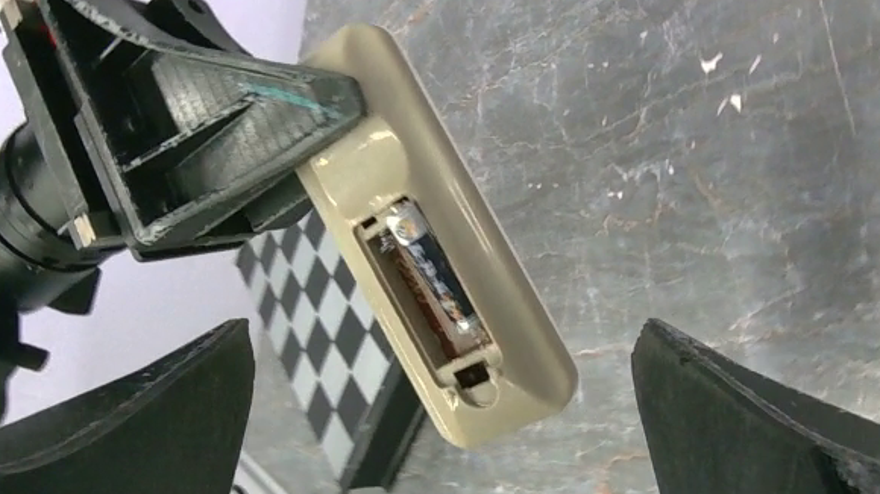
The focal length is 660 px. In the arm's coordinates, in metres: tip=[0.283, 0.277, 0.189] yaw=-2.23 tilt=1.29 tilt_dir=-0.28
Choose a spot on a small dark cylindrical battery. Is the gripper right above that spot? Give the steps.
Small dark cylindrical battery: at (407, 225)
Going straight down, the gripper lands at: (808, 359)
Gap right in the picture ≈ -0.033 m
Gap up in the picture ≈ 0.035 m
Picture right, in the arm's axes = (cos(yaw), sin(yaw)) = (cos(-2.23), sin(-2.23)) = (-0.612, -0.790)
Picture up, in the arm's axes = (-sin(yaw), cos(yaw)) = (0.790, -0.612)
Move = gap right · picture right + gap up · picture up = -0.033 · (-0.612, -0.790) + 0.035 · (0.790, -0.612) = (0.048, 0.005) m
New position = tip + move = (0.283, 0.277) + (0.048, 0.005) = (0.331, 0.282) m
Distance to move = √(0.048² + 0.005²) = 0.048 m
Lined up (within 0.02 m)? 0.048 ≥ 0.02, so no
